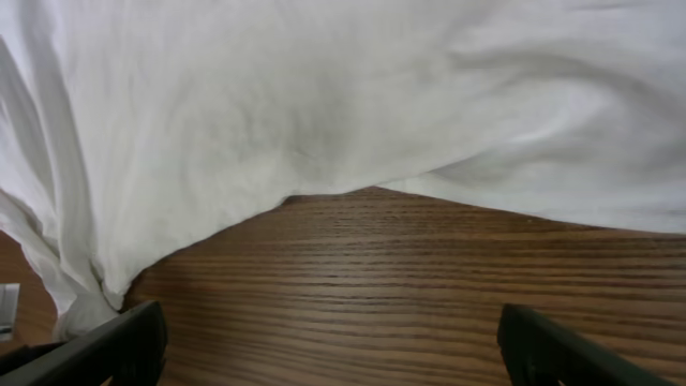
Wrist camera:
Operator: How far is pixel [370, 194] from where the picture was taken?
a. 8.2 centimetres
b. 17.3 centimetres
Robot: b
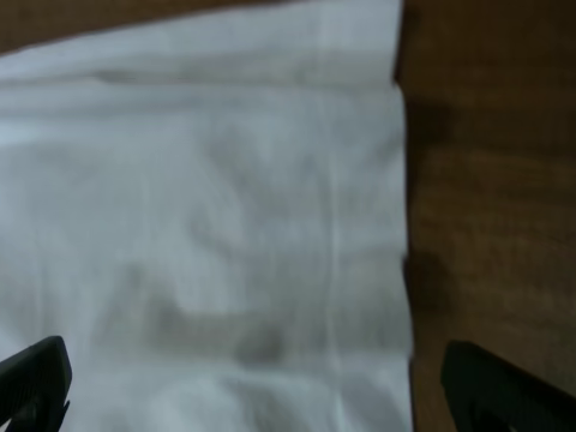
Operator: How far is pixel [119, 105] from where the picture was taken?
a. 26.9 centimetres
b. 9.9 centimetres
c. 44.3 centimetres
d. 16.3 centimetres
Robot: d
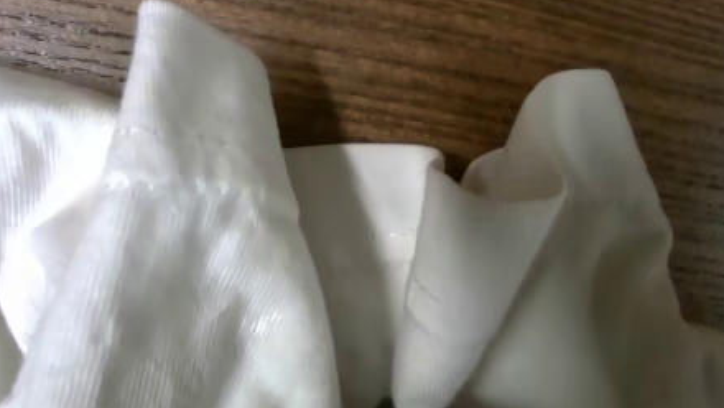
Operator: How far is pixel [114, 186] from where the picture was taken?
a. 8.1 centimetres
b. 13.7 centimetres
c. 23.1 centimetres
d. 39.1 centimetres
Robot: a
